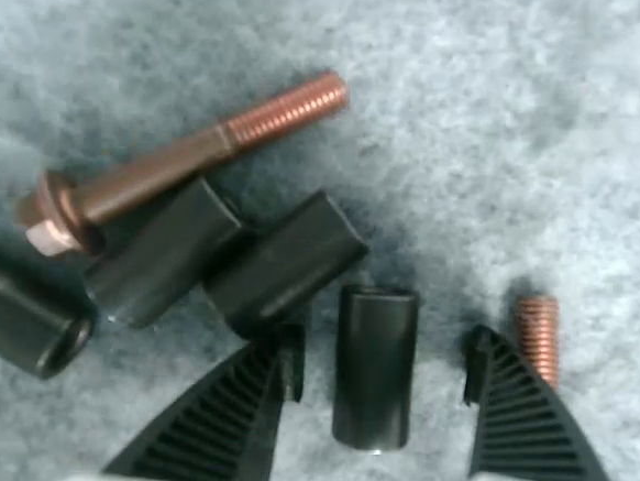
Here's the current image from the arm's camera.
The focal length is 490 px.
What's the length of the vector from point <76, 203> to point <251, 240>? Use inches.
About 1.4 inches.
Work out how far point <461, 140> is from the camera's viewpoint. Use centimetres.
About 10.8 centimetres.
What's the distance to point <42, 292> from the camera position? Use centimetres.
About 11.2 centimetres.
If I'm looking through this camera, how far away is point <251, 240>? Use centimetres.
About 10.7 centimetres.
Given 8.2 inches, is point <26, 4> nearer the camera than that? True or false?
True.
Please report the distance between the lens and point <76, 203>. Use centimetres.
About 10.3 centimetres.
